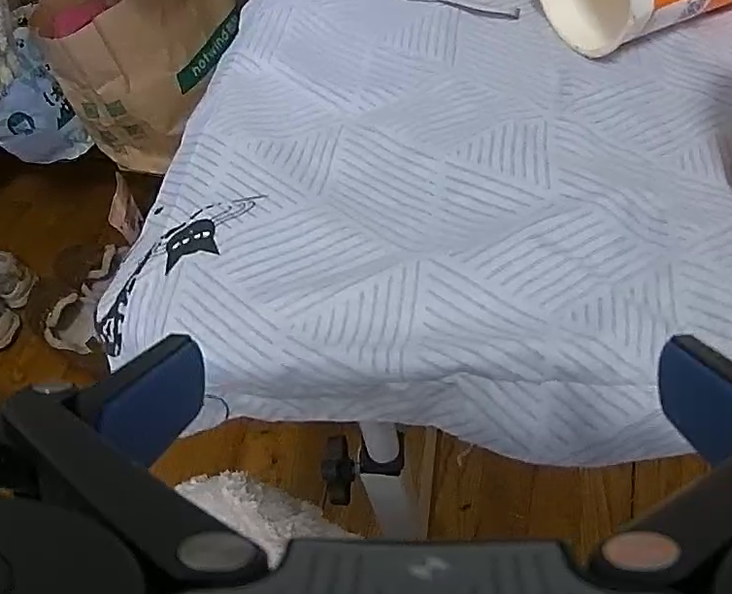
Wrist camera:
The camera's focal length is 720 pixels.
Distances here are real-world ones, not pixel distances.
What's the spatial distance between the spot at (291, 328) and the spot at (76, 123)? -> 101.9 cm
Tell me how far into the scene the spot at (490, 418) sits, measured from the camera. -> 27.1 cm
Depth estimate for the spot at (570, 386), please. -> 26.0 cm
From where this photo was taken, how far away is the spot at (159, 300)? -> 30.8 cm
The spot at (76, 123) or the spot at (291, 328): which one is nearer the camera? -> the spot at (291, 328)
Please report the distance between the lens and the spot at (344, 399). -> 28.4 cm
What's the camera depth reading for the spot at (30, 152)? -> 118.0 cm
